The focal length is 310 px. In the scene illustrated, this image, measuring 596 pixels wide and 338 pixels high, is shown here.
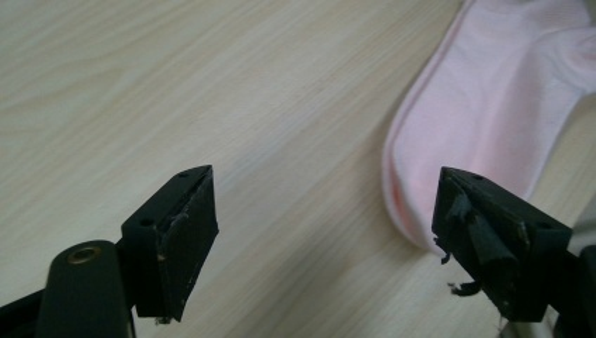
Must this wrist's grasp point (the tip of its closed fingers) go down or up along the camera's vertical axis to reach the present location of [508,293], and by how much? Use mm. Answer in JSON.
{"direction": "down", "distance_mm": 21}

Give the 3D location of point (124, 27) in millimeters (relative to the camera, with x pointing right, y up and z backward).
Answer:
(-112, 91, -195)

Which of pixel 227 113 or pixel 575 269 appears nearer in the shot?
pixel 575 269

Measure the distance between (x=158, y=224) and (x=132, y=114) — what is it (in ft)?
0.43

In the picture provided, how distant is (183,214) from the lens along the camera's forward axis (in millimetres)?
75

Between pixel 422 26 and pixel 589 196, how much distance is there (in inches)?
5.37

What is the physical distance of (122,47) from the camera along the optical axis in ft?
0.62

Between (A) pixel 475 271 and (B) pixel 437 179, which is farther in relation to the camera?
(B) pixel 437 179

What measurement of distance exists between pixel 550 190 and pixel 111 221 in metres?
0.23

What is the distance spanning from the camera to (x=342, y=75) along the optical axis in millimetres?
185

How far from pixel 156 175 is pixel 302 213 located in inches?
3.13

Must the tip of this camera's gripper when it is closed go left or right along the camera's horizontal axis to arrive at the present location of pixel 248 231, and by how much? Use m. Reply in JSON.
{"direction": "left", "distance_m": 0.034}

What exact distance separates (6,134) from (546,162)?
0.975 feet

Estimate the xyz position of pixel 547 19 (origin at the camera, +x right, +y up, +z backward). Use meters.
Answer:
(0.166, 0.100, -0.202)

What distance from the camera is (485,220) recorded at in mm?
78

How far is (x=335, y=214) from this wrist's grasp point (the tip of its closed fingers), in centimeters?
4.5

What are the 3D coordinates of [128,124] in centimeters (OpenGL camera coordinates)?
(-9.5, 2.5, -17.0)

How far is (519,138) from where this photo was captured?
17.1 cm

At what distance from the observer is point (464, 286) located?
0.464 ft

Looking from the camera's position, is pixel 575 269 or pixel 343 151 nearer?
pixel 575 269

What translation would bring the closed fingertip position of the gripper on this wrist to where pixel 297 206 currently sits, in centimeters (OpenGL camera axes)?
(-1.0, -1.1, -4.2)

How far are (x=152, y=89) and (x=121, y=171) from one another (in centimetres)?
5.2

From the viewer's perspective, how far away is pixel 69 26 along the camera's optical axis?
194mm

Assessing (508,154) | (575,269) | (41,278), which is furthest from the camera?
(508,154)

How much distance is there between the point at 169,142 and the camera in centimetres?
16.7

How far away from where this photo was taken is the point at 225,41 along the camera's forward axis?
7.57 inches

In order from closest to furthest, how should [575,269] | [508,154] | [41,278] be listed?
[575,269]
[41,278]
[508,154]
